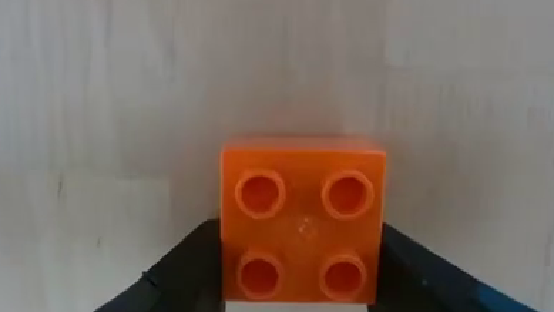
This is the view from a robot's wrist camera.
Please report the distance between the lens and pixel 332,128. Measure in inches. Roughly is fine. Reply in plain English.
In camera coordinates, pixel 332,128 has a depth of 4 inches.
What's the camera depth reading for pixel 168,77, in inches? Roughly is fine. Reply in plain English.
In camera coordinates, pixel 168,77 has a depth of 4 inches.
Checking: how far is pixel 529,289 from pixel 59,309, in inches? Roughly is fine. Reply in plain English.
Pixel 529,289 and pixel 59,309 sit about 5 inches from each other.
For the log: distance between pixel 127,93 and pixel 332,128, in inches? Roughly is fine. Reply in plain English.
The segment joining pixel 127,93 and pixel 332,128 has a length of 2 inches.
